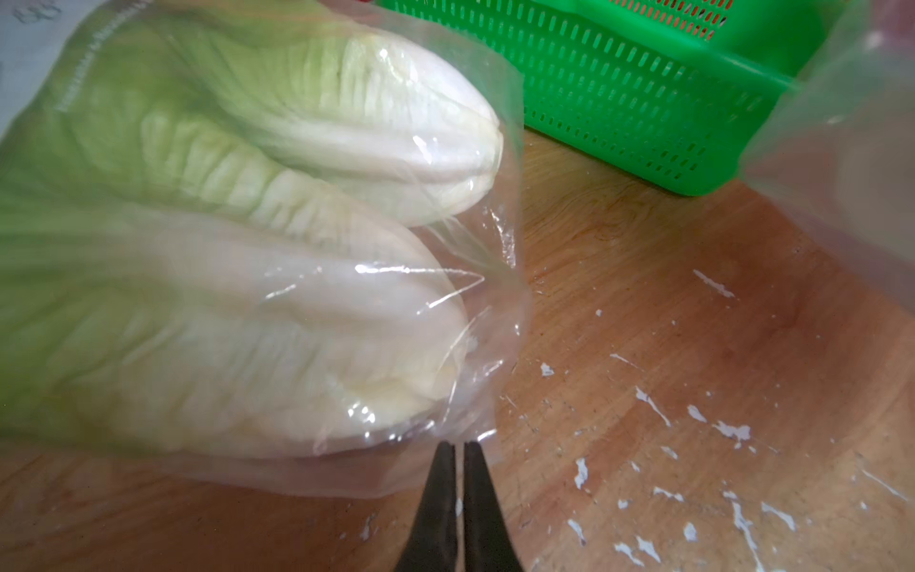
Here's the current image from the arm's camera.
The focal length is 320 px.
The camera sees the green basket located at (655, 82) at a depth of 19.2 cm.
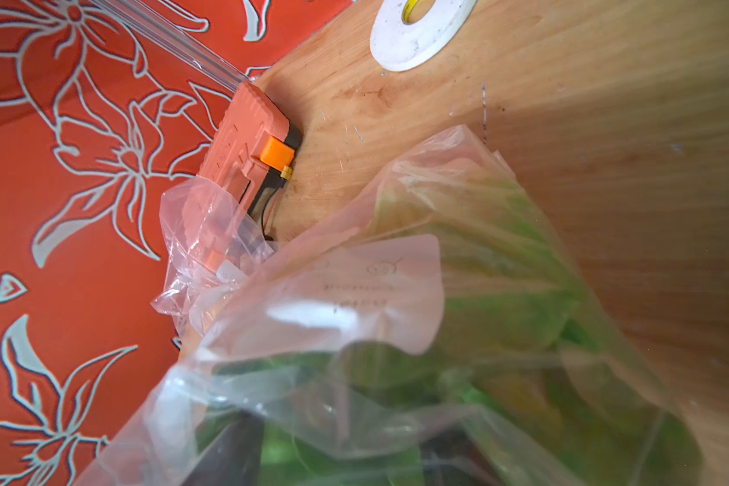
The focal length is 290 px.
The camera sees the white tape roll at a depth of 29.5 cm.
